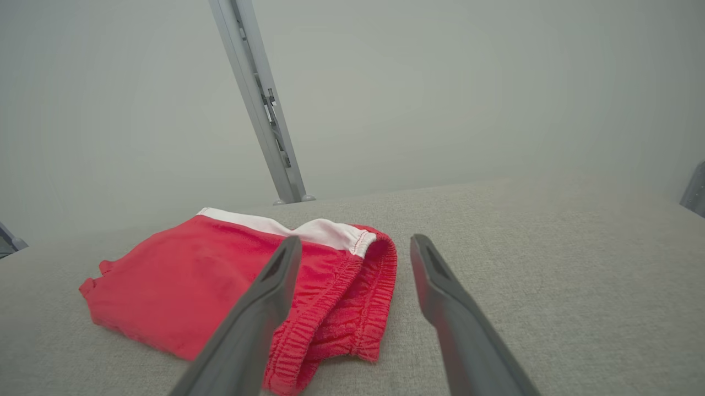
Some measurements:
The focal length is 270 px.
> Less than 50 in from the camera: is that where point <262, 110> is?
Yep
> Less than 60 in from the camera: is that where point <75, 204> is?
Yep
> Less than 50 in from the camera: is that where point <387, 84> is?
Yep
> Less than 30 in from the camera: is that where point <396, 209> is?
Yep
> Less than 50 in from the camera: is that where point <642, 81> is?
Yep
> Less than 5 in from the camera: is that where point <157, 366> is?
Nope
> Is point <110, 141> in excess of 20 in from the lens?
Yep
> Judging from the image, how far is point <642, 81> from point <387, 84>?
19.9 in
